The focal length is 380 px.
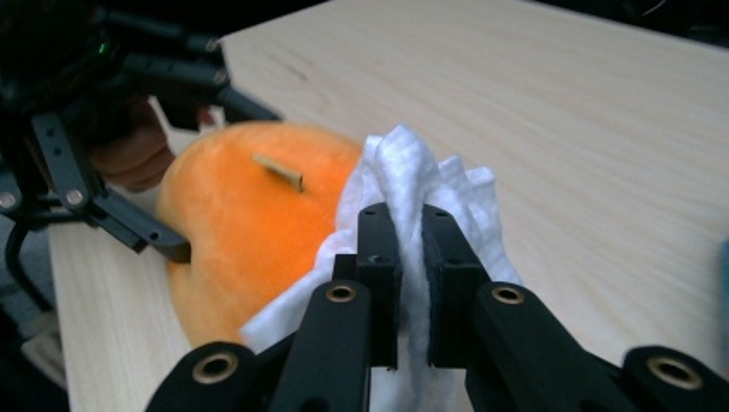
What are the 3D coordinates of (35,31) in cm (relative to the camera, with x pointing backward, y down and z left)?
(-16.1, -7.5, 14.2)

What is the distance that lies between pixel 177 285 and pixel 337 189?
80mm

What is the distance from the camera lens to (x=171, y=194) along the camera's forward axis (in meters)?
0.154

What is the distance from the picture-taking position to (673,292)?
201 mm

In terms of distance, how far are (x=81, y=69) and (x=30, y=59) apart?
0.019 meters

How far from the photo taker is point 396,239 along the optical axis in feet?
0.278

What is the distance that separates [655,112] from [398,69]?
23.9 centimetres

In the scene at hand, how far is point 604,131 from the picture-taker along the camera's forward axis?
0.989 feet

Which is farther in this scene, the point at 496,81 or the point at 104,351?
the point at 496,81

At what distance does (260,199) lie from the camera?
0.129 metres

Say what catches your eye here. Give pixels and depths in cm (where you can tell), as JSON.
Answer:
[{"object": "crumpled white wipe", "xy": [422, 198]}, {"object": "short brown stem", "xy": [281, 172], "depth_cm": 12.9}]

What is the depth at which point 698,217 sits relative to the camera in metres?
0.234

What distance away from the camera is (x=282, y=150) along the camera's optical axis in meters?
0.140

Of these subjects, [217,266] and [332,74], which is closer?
[217,266]

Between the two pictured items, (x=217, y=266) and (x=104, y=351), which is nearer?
(x=217, y=266)

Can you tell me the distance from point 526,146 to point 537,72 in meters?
0.126

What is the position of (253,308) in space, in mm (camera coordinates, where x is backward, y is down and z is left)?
(-117, 32, 35)

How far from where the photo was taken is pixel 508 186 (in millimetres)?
267
